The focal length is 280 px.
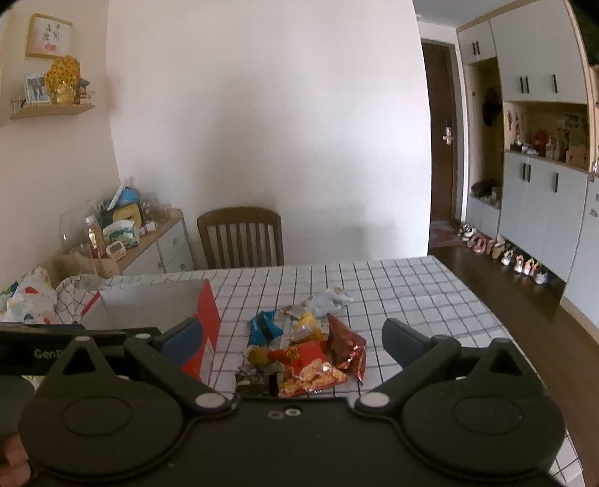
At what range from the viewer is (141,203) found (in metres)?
1.180

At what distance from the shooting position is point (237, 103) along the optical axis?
108.1 cm

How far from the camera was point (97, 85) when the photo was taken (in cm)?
89.8

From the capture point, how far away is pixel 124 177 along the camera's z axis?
48.30 inches

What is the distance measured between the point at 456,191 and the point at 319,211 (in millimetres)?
2241

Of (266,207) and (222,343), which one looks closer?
(222,343)

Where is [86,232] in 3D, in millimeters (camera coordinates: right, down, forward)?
(-701, -78, 755)

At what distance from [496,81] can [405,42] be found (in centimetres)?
191.8

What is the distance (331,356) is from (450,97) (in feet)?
10.112

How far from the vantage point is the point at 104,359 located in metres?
0.066

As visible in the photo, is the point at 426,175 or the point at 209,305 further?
the point at 426,175

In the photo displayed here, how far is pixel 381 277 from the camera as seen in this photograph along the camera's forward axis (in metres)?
0.628

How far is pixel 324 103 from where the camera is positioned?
3.529ft

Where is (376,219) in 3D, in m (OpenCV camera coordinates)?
(0.409, -0.174, 1.313)

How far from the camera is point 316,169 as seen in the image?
1216mm

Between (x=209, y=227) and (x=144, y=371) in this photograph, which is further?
(x=209, y=227)

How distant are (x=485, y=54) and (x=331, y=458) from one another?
298.7 cm
